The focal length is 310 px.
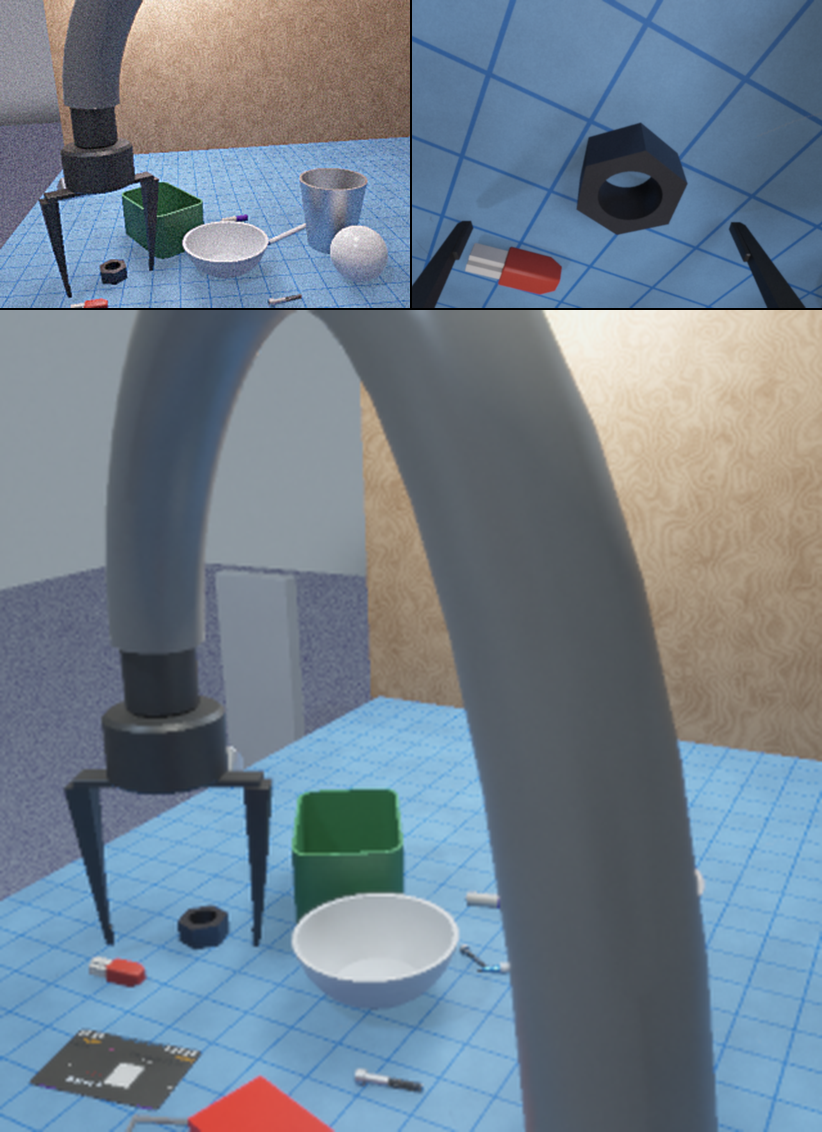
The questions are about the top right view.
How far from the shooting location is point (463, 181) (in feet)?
0.388

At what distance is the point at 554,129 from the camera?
0.106m

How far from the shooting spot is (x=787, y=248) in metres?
0.144

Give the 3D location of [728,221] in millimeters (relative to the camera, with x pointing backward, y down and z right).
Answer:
(-134, 28, 46)

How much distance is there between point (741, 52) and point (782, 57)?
0.012 m

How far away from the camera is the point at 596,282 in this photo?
157mm

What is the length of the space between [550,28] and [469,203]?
78 mm

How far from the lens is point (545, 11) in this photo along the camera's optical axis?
3.35 inches

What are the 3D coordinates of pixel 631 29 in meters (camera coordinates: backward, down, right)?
(-0.089, -0.035, 0.004)

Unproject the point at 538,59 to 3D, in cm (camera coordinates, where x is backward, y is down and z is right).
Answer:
(-9.2, -2.8, -2.3)

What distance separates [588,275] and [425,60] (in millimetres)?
116

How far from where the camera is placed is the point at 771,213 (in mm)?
131

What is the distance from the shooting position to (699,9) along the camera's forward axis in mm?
87

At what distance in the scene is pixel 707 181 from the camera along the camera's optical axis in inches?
4.77

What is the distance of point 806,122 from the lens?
0.108 m

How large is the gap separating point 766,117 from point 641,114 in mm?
41
